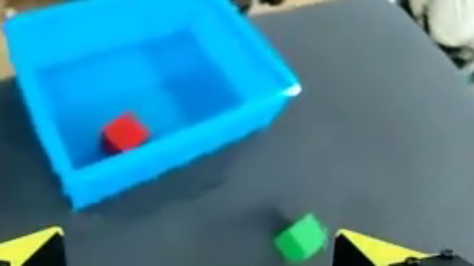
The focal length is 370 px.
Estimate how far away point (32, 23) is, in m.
0.30
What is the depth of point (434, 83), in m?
0.57
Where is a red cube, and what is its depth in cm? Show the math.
Pixel: (126, 133)
Opposite edges: (104, 143), (143, 124)
Size in pixels = sqrt((143 - 104)^2 + (143 - 124)^2) = 43 px
True size ≈ 3.7 cm
Depth = focal length * true size / size in pixels = 370 * 3.7 / 43 = 31.8 cm
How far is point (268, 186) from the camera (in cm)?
34.4
